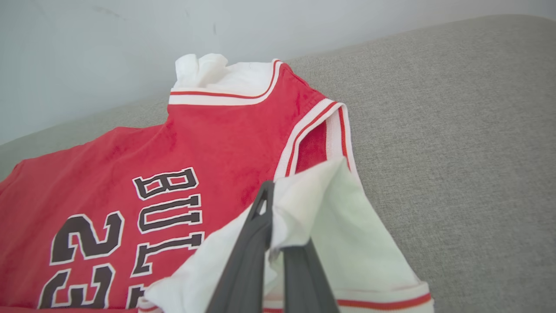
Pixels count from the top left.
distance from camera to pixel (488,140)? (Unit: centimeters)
15.6 cm

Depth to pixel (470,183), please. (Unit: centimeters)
14.4 cm

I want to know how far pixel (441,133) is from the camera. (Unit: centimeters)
16.7 cm

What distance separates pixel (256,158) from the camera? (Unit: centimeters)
17.9 cm

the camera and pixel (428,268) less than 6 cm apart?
nope

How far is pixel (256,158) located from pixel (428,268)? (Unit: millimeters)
140 mm

